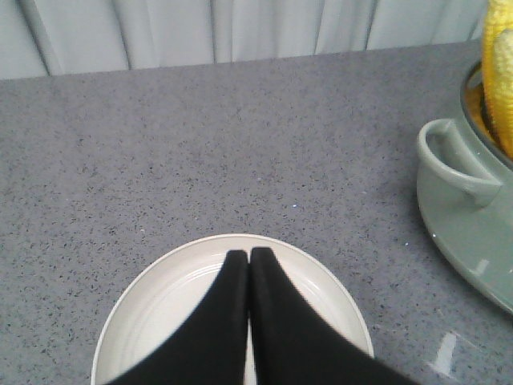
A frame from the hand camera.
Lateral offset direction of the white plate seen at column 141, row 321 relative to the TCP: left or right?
left
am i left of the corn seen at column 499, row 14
yep
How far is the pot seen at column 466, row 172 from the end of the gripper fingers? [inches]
around 9.1 inches
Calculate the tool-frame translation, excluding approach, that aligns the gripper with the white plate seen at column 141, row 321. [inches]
left 3.2 inches, then down 5.9 inches
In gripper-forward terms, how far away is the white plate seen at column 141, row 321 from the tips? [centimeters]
around 15.2 centimeters
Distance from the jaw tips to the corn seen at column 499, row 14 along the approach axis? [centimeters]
around 21.7 centimeters
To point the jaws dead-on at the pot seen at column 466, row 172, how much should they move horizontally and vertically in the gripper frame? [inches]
right 6.2 inches, then down 1.2 inches
